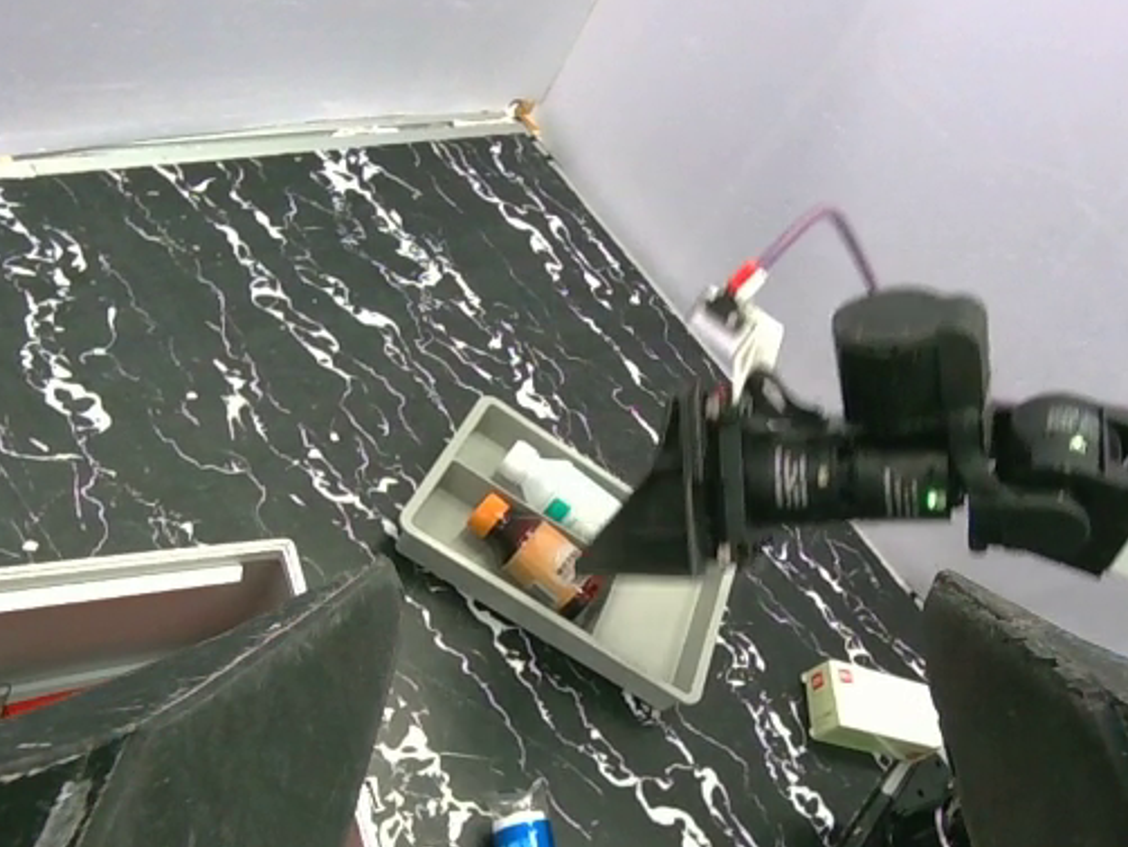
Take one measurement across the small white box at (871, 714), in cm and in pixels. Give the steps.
Real size ≈ 6.4 cm
Endpoints: (863, 751), (881, 672)
Apparent size = √((881 − 863)² + (751 − 672)²) = 81 px
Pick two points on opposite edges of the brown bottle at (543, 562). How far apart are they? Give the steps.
Real size ≈ 10.0 cm
Endpoints: (474, 510), (592, 599)
Apparent size = √((592 − 474)² + (599 − 510)²) = 148 px
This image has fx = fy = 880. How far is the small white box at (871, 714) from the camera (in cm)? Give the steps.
Distance from the camera = focal length × real size / apparent size = 880 × 6.4 / 81 = 69.5 cm
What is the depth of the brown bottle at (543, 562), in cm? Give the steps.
Distance from the camera = focal length × real size / apparent size = 880 × 10.0 / 148 = 59.5 cm
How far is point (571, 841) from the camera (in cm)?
53.6
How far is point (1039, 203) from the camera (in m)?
0.713
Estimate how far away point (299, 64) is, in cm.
71.3
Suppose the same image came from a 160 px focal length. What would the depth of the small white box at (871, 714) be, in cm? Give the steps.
Distance from the camera = focal length × real size / apparent size = 160 × 6.4 / 81 = 12.6 cm
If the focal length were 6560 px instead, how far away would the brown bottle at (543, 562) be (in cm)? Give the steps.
Distance from the camera = focal length × real size / apparent size = 6560 × 10.0 / 148 = 443.2 cm
